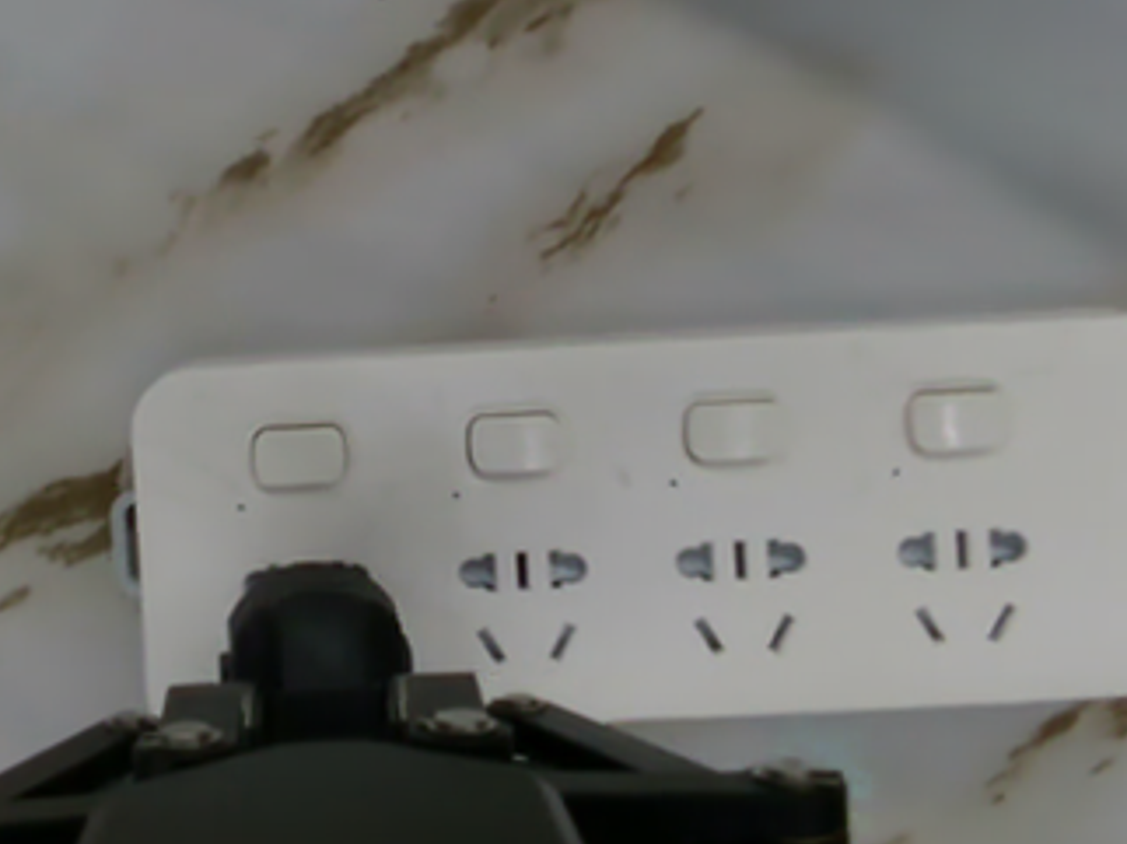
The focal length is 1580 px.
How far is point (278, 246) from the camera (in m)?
0.329
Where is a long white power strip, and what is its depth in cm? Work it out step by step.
Location: (852, 516)
Endpoints: (666, 336), (686, 717)
Size in the image = √((686 − 666)² + (717 − 336)²) = 382 px
Actual size ≈ 6.0 cm
Depth = focal length × actual size ÷ size in the image = 1580 × 6.0 ÷ 382 = 24.8 cm
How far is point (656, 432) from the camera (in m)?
0.250
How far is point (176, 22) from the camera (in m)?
0.329
